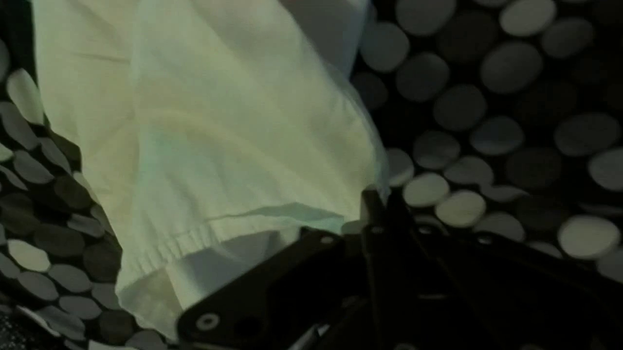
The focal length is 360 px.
<question>Estimate how far pixel x=590, y=156 lies from pixel x=114, y=202 in the physical scene. Round it. Reply in plain English.</question>
<answer>Close to 33 centimeters.</answer>
<question>Estimate how far pixel x=226, y=99 lies from pixel x=12, y=45 in the physical scene. Round it. Reply in plain English.</question>
<answer>Close to 20 centimeters.</answer>
<question>Estimate how far pixel x=193, y=317 lies from pixel x=91, y=69 in the physical scene. Round it. Reply in plain English.</question>
<answer>Close to 22 centimeters.</answer>
